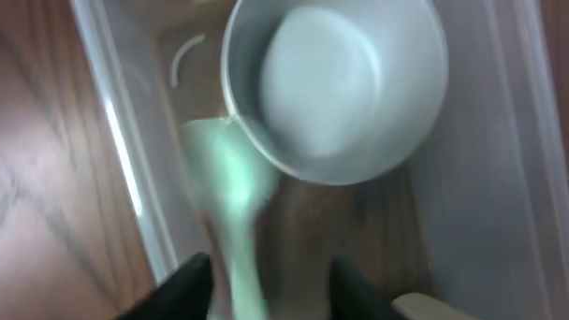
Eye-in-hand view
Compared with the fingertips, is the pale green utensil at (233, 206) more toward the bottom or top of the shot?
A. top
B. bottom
A
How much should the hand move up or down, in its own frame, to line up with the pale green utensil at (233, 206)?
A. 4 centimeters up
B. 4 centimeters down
B
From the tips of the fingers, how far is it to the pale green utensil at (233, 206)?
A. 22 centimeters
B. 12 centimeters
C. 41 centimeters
B
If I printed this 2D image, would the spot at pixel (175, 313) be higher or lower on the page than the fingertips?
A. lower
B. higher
A
